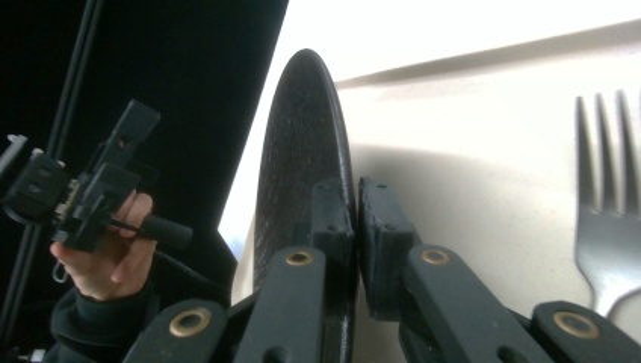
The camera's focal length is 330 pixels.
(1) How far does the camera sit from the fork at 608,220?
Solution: Approx. 0.113 meters
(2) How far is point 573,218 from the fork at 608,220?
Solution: Approx. 0.010 meters
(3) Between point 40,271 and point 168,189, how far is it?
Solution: Approx. 0.517 meters
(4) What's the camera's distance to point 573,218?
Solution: Approx. 0.122 meters
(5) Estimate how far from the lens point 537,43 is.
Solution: Approx. 0.144 meters
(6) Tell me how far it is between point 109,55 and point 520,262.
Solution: Approx. 1.338 meters
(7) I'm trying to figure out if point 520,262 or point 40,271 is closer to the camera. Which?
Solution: Point 520,262
